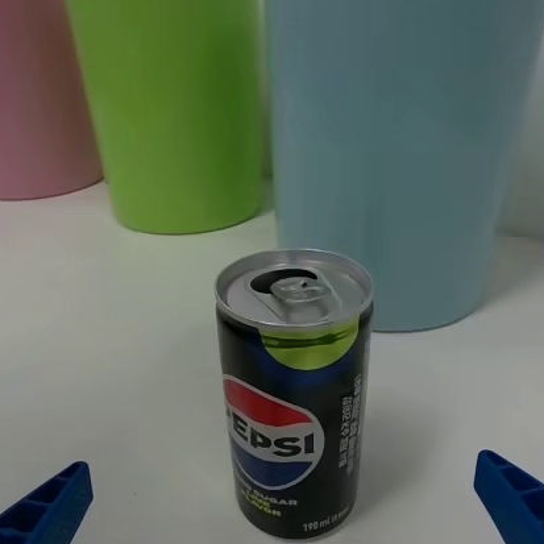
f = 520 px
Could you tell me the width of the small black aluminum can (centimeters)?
5cm
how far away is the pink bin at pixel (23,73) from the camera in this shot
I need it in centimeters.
49cm
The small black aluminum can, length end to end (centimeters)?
11cm
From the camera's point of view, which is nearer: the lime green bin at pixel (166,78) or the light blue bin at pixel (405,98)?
the light blue bin
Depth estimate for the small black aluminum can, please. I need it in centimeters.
16cm
